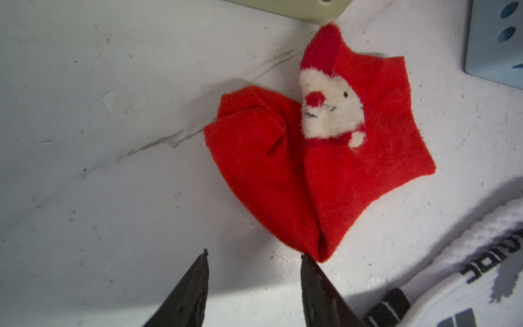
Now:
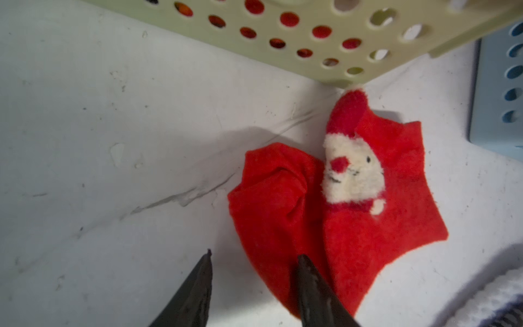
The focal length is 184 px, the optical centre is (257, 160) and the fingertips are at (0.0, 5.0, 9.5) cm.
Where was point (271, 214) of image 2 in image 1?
[250, 150]
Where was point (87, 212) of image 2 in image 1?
[87, 155]
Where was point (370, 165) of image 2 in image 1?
[347, 100]
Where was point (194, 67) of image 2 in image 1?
[172, 14]
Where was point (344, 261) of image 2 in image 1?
[327, 194]
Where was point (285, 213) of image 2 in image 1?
[265, 151]
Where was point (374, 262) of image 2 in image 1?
[358, 196]
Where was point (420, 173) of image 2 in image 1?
[406, 111]
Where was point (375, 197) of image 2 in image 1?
[353, 130]
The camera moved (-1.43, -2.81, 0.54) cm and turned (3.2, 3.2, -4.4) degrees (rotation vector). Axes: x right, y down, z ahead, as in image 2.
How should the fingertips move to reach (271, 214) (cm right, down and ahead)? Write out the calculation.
Same point in image 1: (250, 150)
Lens distortion: small, but non-square pixels can throw off triangulation
Depth by eye ≈ 8.6 cm
Right of the camera ≈ 0.7 cm
Down from the camera ≈ 2.3 cm
From the fingertips = (right, down, depth) − fingertips = (0.7, 2.3, 8.6) − (0.0, 5.0, 9.5) = (0.7, -2.7, -0.9) cm
If I closed now, would that point be between the fingertips? no
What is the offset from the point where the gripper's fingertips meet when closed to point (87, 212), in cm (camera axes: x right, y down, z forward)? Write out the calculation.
Same point in image 1: (87, 155)
Lens distortion: small
With the camera's turn undone = (87, 155) rotated by (-3.2, -3.2, 4.4) degrees = (68, 151)
Parallax in y = 151 − 212 = -61 px
Pixels from centre = 151 − 160 = -9 px
Depth = (focal length × move down − pixels from centre × move ahead) / parallax = (184 × (-2.81) − (-9) × 0.54) / (-61) = (-517.04 − (-4.86)) / (-61) = -512.18 / (-61) = 8.4 cm
Right of the camera ≈ -7.8 cm
Down from the camera ≈ 2.2 cm
From the fingertips = (right, down, depth) − fingertips = (-7.8, 2.2, 8.4) − (0.0, 5.0, 9.5) = (-7.8, -2.8, -1.1) cm
If I closed now, would that point be between the fingertips? no
